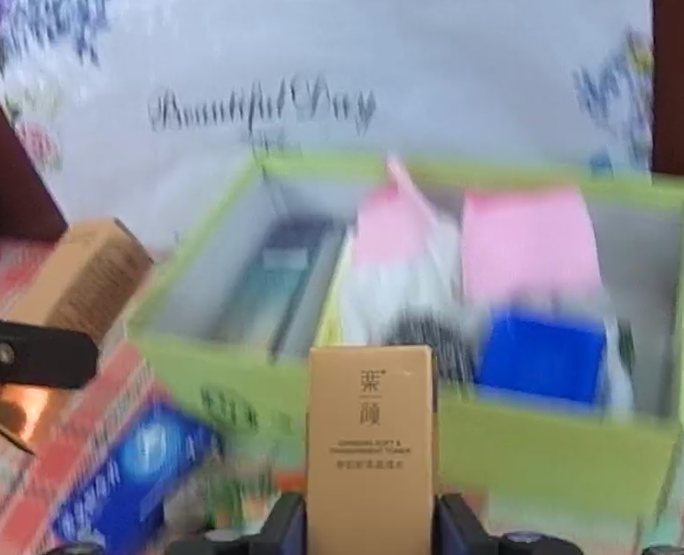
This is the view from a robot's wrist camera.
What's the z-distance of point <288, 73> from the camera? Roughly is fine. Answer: Maybe 15 in.
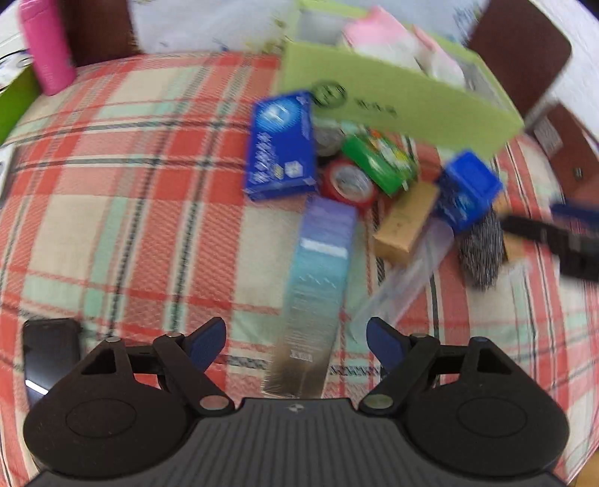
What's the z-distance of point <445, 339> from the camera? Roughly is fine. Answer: Maybe 8 in.
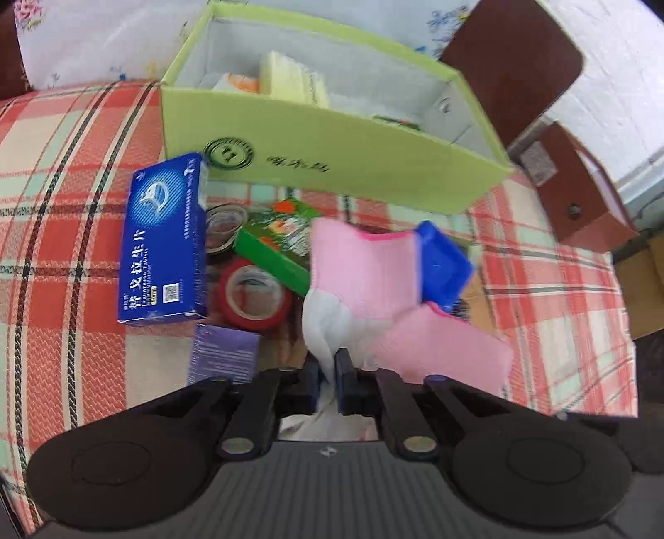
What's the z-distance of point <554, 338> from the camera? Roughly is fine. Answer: Maybe 12 in.
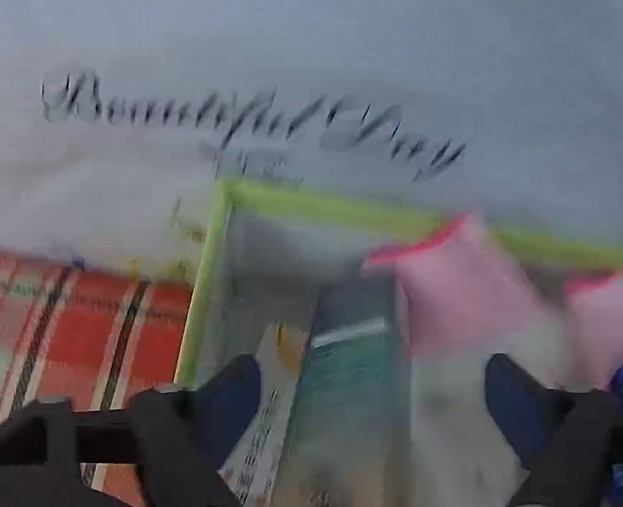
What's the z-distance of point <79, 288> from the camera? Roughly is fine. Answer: Maybe 12 in.
